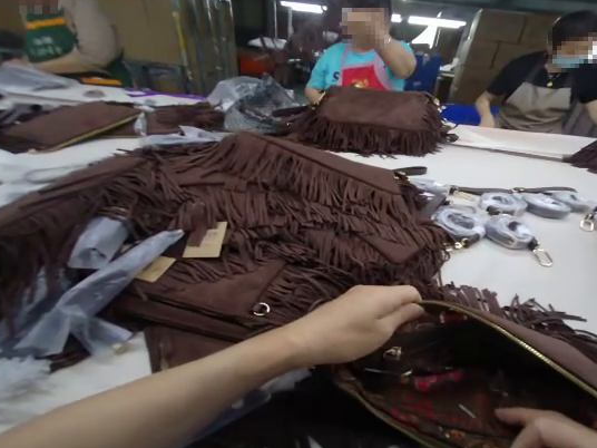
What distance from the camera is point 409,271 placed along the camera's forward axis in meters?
0.46

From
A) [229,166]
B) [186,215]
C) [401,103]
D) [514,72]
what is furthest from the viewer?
[514,72]

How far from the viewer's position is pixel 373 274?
427mm

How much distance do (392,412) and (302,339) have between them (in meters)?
0.12

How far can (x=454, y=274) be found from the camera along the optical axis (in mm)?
472

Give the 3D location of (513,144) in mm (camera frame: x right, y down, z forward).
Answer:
(775, -385, 1147)

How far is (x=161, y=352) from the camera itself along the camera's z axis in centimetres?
37.1

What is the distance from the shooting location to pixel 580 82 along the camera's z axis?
141.0cm

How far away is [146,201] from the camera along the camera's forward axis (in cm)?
46.9

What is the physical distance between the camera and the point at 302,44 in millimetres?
686

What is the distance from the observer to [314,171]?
1.760 ft

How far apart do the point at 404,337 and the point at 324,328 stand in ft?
0.30

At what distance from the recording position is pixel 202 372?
226 millimetres

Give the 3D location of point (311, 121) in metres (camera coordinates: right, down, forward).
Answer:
(0.045, -0.396, 1.039)

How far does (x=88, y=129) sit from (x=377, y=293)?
929mm

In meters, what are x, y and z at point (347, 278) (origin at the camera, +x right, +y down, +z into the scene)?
(0.062, 0.088, 0.422)

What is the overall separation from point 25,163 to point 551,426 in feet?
3.06

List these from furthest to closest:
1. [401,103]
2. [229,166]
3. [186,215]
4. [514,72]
[514,72] > [401,103] > [229,166] > [186,215]

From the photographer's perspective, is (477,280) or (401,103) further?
(401,103)

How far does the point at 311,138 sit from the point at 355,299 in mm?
844

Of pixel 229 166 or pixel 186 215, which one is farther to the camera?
pixel 229 166

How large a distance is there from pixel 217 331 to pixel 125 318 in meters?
0.10
